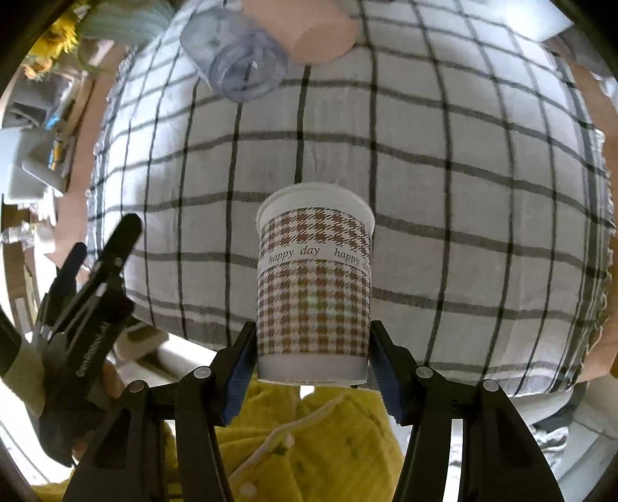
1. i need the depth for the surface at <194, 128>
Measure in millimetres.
187 mm
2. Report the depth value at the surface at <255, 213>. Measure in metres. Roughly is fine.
0.18 m
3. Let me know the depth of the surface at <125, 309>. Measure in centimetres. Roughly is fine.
9 cm
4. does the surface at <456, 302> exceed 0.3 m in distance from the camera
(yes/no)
no
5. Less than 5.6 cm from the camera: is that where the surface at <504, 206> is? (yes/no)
no
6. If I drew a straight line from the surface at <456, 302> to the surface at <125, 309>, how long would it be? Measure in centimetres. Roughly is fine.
21 cm
